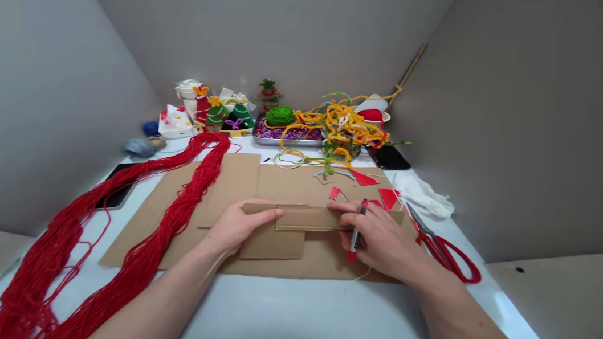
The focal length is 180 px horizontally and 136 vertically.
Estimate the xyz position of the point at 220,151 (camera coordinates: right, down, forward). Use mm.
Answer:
(-216, -62, 443)

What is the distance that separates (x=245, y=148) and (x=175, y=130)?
0.728ft

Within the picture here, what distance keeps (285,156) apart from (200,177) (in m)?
0.225

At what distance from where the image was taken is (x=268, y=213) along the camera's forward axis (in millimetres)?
259

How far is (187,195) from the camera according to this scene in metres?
0.325

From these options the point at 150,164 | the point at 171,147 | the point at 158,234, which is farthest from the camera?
the point at 171,147

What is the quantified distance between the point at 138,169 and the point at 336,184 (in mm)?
459

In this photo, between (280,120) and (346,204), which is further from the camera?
(280,120)

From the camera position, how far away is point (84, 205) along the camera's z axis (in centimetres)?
29.0

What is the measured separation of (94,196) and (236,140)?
35.4 cm

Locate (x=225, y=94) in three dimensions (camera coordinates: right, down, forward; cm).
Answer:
(-22.7, -30.1, 48.4)

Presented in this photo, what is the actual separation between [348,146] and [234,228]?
373 mm

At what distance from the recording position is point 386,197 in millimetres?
419

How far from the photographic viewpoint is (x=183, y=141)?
0.481 meters

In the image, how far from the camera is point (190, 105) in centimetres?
46.3

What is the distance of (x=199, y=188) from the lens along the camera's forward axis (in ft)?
1.126

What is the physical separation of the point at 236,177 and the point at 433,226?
1.358 ft

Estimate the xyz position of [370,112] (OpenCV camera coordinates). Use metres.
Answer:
(0.196, -0.224, 0.538)

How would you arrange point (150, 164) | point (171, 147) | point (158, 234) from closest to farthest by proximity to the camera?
point (158, 234)
point (150, 164)
point (171, 147)

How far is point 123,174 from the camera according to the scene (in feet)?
1.118

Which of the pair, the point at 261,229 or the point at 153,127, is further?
the point at 153,127

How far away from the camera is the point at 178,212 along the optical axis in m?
0.301
